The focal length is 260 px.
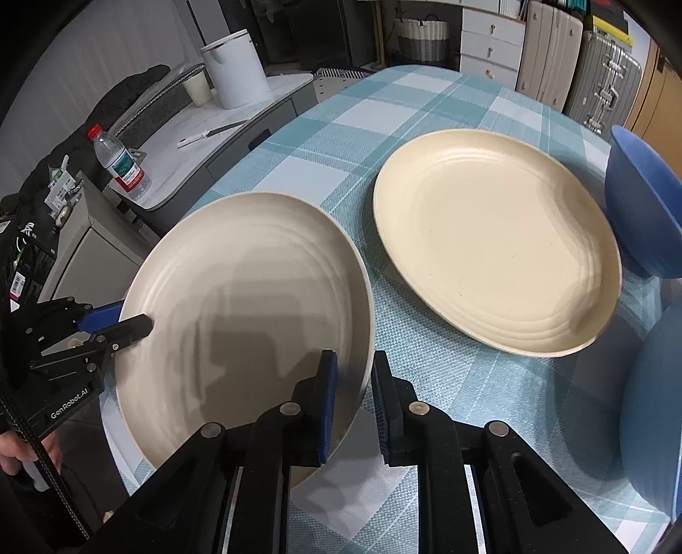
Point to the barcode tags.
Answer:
[19, 290]

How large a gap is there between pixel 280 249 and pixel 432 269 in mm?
97

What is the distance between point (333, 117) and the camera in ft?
0.833

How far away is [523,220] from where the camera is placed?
16.5 centimetres

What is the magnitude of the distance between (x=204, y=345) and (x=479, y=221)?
211 mm

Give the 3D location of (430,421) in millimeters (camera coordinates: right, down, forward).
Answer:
(24, 38, 70)

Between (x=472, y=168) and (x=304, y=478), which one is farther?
(x=472, y=168)

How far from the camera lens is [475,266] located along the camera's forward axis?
15.7 centimetres

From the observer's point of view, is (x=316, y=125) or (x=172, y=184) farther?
(x=172, y=184)

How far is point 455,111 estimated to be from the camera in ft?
0.790

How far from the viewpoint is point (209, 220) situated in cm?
16.9

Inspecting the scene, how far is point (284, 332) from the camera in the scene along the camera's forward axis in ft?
0.484

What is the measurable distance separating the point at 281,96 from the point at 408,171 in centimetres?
56.1

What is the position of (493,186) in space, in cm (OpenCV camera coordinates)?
(11.6, -9.0, 17.9)

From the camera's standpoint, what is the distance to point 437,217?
174 millimetres

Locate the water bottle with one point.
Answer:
(121, 163)

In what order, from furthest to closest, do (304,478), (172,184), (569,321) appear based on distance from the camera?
(172,184), (569,321), (304,478)

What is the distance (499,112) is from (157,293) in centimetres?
42.5

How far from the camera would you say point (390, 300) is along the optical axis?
0.156 meters
